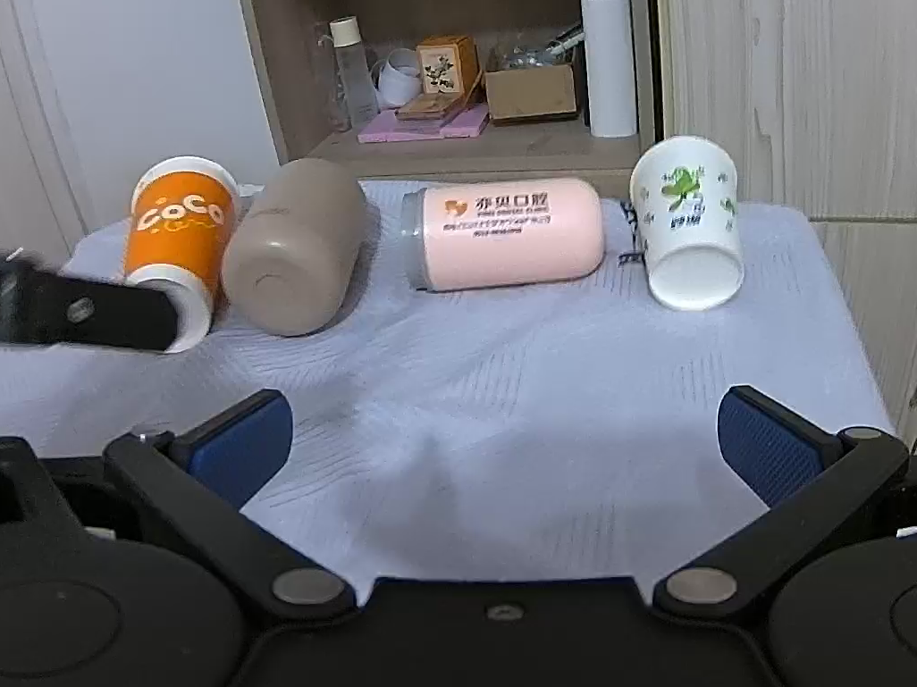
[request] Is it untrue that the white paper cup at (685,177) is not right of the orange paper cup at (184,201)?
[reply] Yes
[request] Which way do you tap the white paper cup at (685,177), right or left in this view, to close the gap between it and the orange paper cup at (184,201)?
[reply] Left
